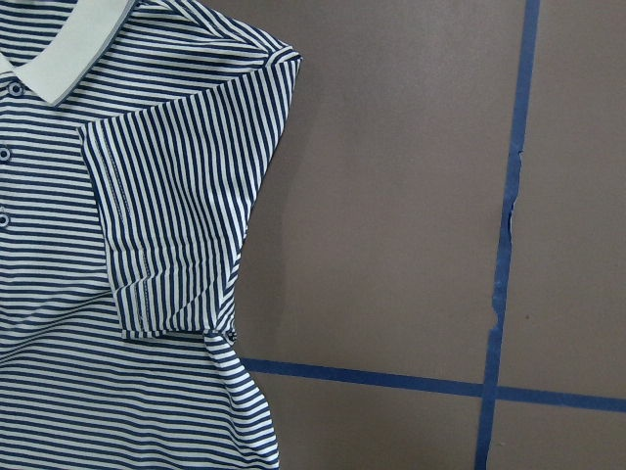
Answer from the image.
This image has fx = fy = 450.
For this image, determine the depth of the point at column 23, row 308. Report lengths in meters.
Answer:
approx. 0.335 m
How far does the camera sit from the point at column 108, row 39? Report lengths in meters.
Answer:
approx. 0.330 m
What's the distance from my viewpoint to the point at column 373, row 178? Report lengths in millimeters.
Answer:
approx. 334 mm
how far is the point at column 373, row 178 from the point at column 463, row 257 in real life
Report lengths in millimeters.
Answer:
approx. 87 mm
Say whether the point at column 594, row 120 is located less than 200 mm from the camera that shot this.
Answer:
no
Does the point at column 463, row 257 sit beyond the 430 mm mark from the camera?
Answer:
no
